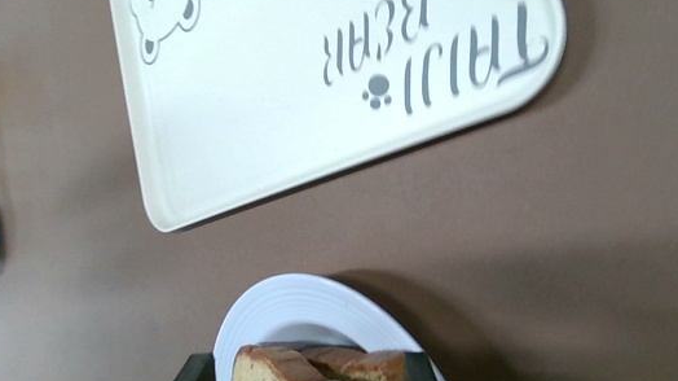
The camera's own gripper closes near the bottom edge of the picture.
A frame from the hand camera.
[request] sideways move needed to align with the plate near (x=289, y=307)? A rough figure will do.
[reply] left 2cm
[request] how far ahead along the gripper direction is the plate near (x=289, y=307)
A: 43cm B: 24cm C: 8cm D: 14cm
[reply] D: 14cm
